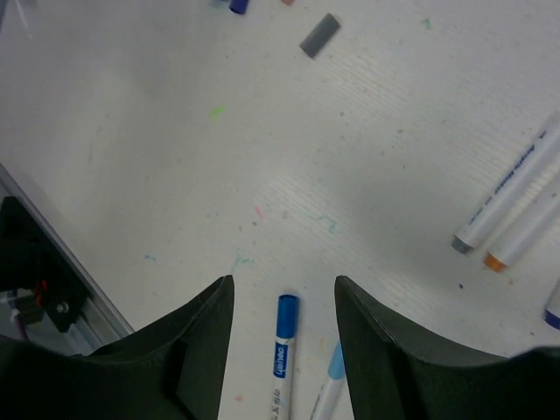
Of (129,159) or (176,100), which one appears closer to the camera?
(176,100)

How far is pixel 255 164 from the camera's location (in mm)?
285

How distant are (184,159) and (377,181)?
0.182 metres

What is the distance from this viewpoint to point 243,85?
0.286 metres

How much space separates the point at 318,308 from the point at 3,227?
17.60 inches

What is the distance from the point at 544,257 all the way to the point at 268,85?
223 mm

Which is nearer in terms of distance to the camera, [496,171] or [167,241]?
[496,171]

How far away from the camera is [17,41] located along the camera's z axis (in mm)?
451

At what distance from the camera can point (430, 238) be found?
0.224m

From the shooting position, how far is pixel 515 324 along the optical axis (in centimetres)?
20.4

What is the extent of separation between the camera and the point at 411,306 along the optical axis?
23.2 cm

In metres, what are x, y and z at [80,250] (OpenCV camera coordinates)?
(-0.246, 0.042, 0.407)

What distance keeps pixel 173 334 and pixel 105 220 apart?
1.151ft

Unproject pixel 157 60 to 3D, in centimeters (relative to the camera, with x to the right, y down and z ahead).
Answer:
(-12.5, -15.0, 33.1)

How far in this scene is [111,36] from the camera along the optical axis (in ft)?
1.186

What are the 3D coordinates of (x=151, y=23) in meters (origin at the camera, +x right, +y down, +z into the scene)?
(-0.132, -0.188, 0.332)

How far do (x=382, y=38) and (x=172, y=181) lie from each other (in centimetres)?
21.9

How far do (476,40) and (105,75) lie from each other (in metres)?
0.355

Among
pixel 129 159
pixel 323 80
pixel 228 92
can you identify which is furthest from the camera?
pixel 129 159

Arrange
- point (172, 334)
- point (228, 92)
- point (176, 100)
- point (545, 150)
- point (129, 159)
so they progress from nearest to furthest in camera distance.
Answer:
point (172, 334)
point (545, 150)
point (228, 92)
point (176, 100)
point (129, 159)

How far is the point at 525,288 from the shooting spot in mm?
201

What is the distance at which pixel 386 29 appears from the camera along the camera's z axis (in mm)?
230
